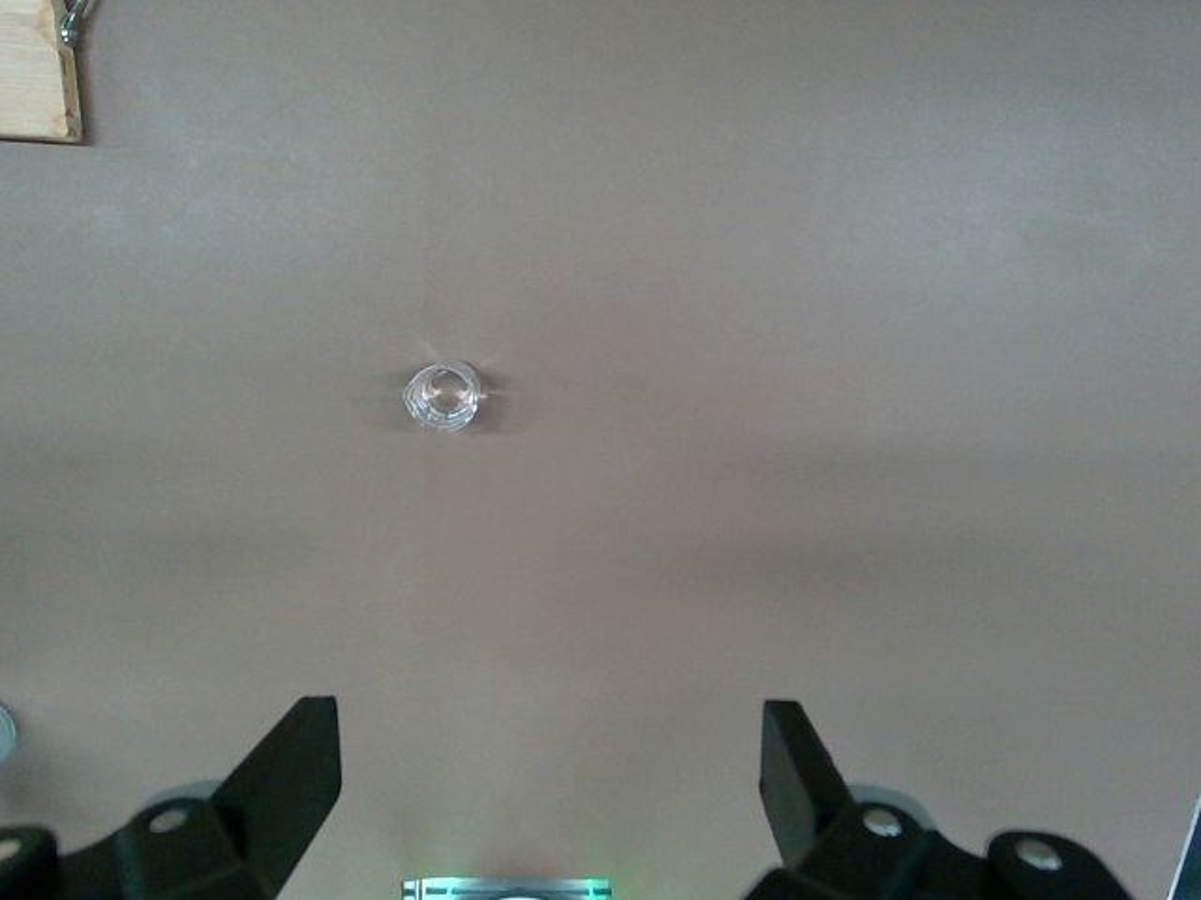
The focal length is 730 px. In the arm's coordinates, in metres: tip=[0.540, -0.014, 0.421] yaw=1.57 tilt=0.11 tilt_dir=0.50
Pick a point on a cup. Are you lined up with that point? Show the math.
Cup: at (445, 398)
Spot straight below the gripper: (556, 416)
Offset right in the image ~ -0.086 m
Offset up in the image ~ 0.017 m
Image right, in the arm's axes = (cos(yaw), sin(yaw)) = (cos(1.57), sin(1.57)) = (0.001, 1.000)
Image up, in the arm's axes = (-sin(yaw), cos(yaw)) = (-1.000, 0.001)
Move = offset right * image right + offset up * image up = -0.086 * (0.001, 1.000) + 0.017 * (-1.000, 0.001) = (-0.017, -0.086) m
Goal = tip + move = (0.540, -0.014) + (-0.017, -0.086) = (0.523, -0.100) m
Distance to move = sqrt((-0.017)**2 + (-0.086)**2) = 0.088 m
Lined up (within 0.02 m)? 0.088 >= 0.02, so no
